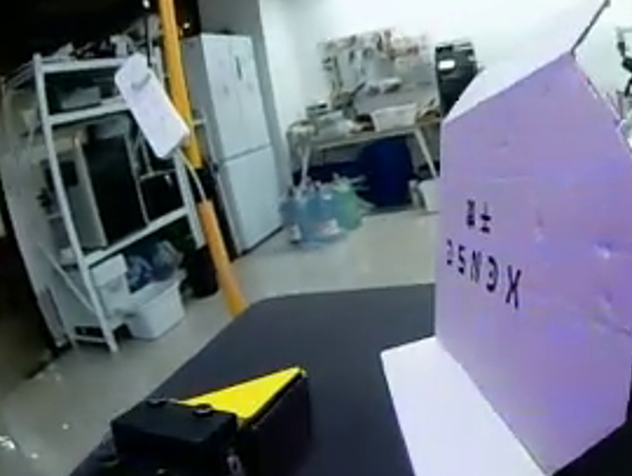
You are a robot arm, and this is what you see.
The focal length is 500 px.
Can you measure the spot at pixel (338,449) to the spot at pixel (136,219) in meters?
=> 3.2m
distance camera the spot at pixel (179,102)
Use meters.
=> 1.1m
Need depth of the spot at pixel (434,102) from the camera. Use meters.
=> 4.5m
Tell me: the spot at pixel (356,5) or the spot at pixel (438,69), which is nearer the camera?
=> the spot at pixel (438,69)
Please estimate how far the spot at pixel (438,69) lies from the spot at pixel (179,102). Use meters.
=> 3.6m
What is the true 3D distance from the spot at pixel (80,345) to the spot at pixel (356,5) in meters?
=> 4.1m
